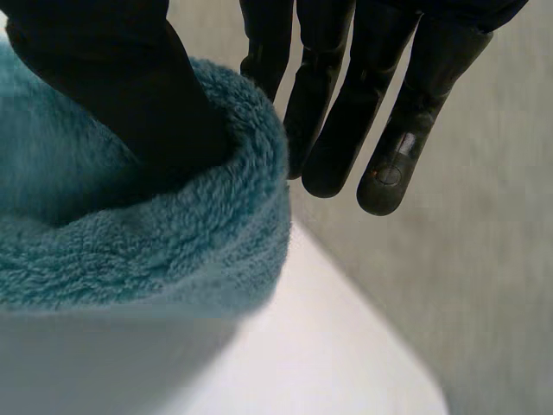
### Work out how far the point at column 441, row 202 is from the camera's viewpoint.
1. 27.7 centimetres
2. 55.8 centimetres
2. 55.8 centimetres

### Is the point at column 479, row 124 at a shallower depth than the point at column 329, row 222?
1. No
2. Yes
2. Yes

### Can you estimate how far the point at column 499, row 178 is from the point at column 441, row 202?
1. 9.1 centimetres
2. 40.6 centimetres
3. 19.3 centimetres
1. 9.1 centimetres

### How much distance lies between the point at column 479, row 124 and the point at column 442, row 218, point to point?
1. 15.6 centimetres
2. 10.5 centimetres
1. 15.6 centimetres

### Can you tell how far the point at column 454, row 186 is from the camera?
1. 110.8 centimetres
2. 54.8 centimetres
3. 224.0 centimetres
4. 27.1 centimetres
2. 54.8 centimetres

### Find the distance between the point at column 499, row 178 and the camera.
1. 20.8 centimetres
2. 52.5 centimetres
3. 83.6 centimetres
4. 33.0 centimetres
2. 52.5 centimetres

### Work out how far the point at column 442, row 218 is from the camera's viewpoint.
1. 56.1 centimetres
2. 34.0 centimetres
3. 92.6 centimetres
1. 56.1 centimetres

